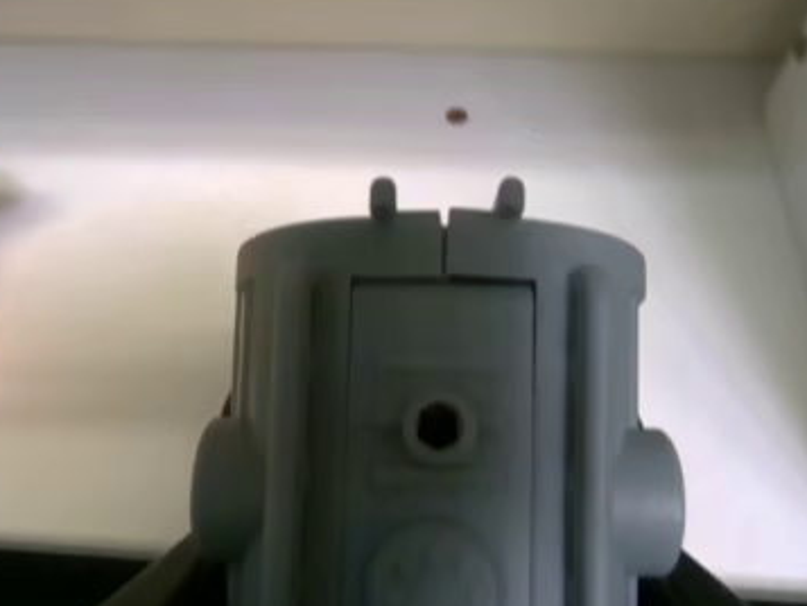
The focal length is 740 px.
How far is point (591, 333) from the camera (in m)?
0.08
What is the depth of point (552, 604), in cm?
7.8
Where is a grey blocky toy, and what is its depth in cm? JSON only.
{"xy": [437, 480], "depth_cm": 7.8}
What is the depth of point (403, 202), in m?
0.24
